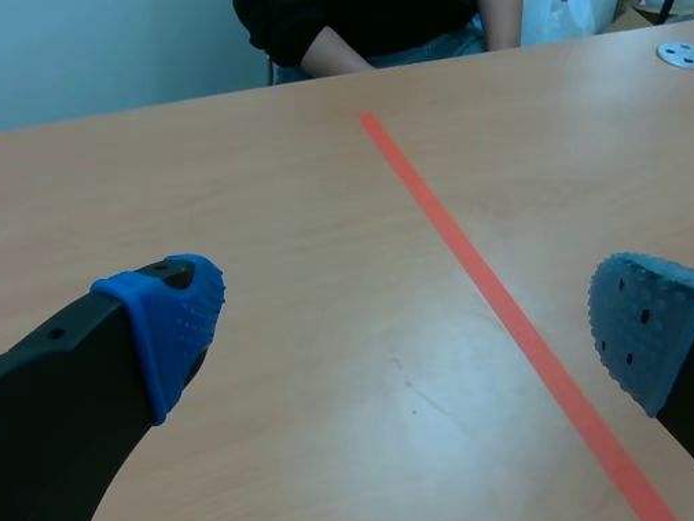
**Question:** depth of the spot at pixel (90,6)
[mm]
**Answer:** 887 mm

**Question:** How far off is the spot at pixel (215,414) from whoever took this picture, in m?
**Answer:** 0.347 m

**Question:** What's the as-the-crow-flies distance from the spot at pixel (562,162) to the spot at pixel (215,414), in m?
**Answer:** 0.409 m

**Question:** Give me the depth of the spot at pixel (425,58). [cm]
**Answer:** 100.7 cm

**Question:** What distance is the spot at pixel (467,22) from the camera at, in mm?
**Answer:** 1036 mm

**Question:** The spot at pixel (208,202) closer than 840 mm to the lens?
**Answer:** Yep

